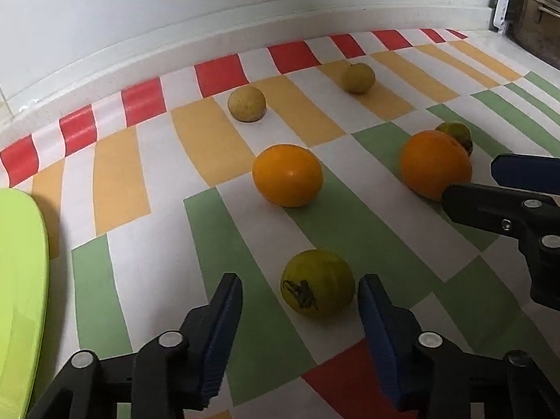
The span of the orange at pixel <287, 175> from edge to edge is 3.5 centimetres.
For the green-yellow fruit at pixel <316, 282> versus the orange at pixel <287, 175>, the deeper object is the orange.
